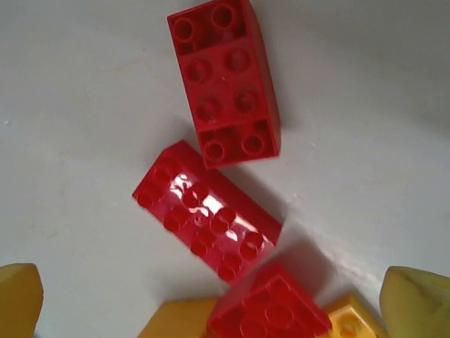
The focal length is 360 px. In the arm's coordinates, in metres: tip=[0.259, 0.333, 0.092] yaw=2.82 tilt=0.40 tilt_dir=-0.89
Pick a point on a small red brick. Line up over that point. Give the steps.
Small red brick: pixel (267, 314)
Spot straight below the gripper: (267, 189)
Offset right in the image ≈ 0.006 m
Offset up in the image ≈ -0.051 m
Image right, in the arm's axes = (cos(yaw), sin(yaw)) = (cos(2.82), sin(2.82)) = (-0.949, 0.316)
Image up, in the arm's axes = (-sin(yaw), cos(yaw)) = (-0.316, -0.949)
Move = offset right * image right + offset up * image up = 0.006 * (-0.949, 0.316) + (-0.051) * (-0.316, -0.949) = (0.010, 0.050) m
Goal = tip + move = (0.259, 0.333) + (0.010, 0.050) = (0.269, 0.383) m
Length of the move = sqrt(0.010^2 + 0.050^2) = 0.051 m
Lined up already (within 0.02 m)? 0.051 >= 0.02, so no
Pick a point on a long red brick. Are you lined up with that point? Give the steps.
Long red brick: pixel (206, 223)
Spot straight below the gripper: (267, 189)
Offset right in the image ≈ -0.023 m
Offset up in the image ≈ -0.013 m
Image right, in the arm's axes = (cos(yaw), sin(yaw)) = (cos(2.82), sin(2.82)) = (-0.949, 0.316)
Image up, in the arm's axes = (-sin(yaw), cos(yaw)) = (-0.316, -0.949)
Move = offset right * image right + offset up * image up = -0.023 * (-0.949, 0.316) + (-0.013) * (-0.316, -0.949) = (0.026, 0.005) m
Goal = tip + move = (0.259, 0.333) + (0.026, 0.005) = (0.285, 0.338) m
Length of the move = sqrt(0.026^2 + 0.005^2) = 0.026 m
Lined up (within 0.02 m)? 0.026 >= 0.02, so no
